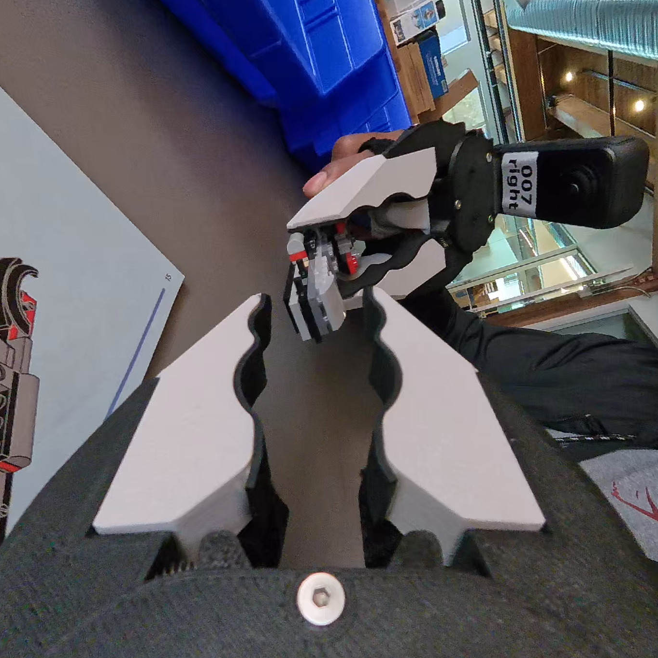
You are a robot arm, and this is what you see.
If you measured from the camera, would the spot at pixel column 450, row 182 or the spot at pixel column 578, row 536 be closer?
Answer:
The spot at pixel column 578, row 536.
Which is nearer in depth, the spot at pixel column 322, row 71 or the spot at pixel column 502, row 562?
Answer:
The spot at pixel column 502, row 562.
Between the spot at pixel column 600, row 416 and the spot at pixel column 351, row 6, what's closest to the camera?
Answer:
The spot at pixel column 351, row 6.
